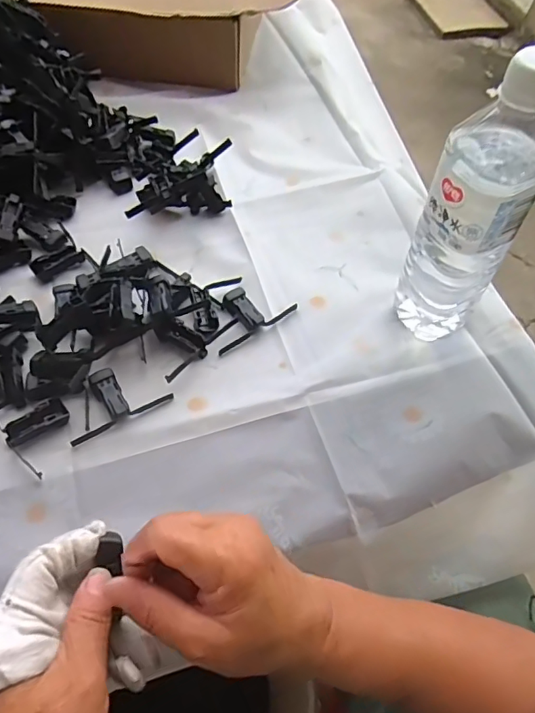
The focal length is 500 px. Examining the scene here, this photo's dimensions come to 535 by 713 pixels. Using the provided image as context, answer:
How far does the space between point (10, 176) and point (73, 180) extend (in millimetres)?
69

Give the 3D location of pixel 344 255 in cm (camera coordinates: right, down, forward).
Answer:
(7.6, -9.7, 50.1)

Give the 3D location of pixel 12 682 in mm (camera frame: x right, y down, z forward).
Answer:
(-109, 139, 198)

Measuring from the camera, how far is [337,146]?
0.599m

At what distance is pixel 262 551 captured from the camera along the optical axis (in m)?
0.241

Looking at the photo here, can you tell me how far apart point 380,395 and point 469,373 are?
7.7 centimetres

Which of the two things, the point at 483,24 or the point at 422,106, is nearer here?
the point at 422,106

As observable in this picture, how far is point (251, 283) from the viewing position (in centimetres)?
46.8

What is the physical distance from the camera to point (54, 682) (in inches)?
8.12

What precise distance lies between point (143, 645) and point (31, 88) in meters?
0.513

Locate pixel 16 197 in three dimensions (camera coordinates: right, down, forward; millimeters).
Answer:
(-230, -143, 469)

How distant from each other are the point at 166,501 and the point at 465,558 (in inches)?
8.79

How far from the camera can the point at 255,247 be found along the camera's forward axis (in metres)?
0.502

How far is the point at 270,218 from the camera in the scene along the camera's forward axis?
1.742 feet

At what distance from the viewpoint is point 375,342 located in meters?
0.443

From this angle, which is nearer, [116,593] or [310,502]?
[116,593]

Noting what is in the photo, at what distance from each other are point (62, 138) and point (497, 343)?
0.456 m

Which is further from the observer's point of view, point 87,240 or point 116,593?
point 87,240

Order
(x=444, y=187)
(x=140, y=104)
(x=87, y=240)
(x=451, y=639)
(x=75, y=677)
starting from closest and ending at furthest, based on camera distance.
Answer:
(x=75, y=677), (x=451, y=639), (x=444, y=187), (x=87, y=240), (x=140, y=104)

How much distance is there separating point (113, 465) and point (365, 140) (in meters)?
0.468

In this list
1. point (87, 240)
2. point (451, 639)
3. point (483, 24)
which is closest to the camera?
point (451, 639)

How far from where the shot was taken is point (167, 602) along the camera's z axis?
0.230 m

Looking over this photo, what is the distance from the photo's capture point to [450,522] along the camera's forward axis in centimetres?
36.0
